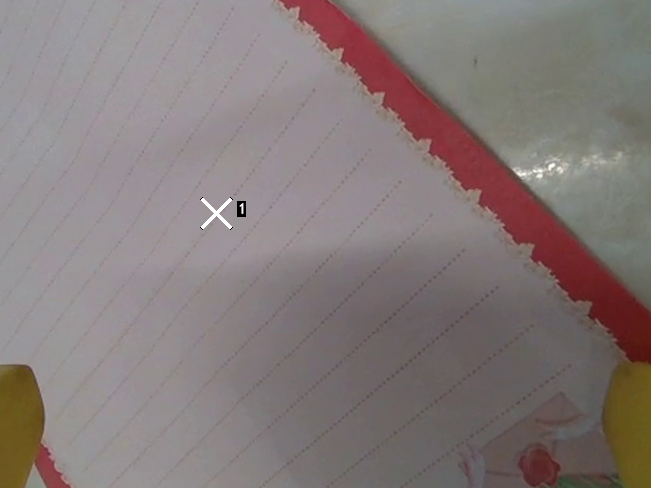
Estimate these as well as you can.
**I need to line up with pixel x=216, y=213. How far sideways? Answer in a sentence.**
Relative to the jaws, the side-to-side position of pixel x=216, y=213 is 26 millimetres left.

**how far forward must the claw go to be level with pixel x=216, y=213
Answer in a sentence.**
The along-axis distance from the fingertips to pixel x=216, y=213 works out to 55 millimetres.

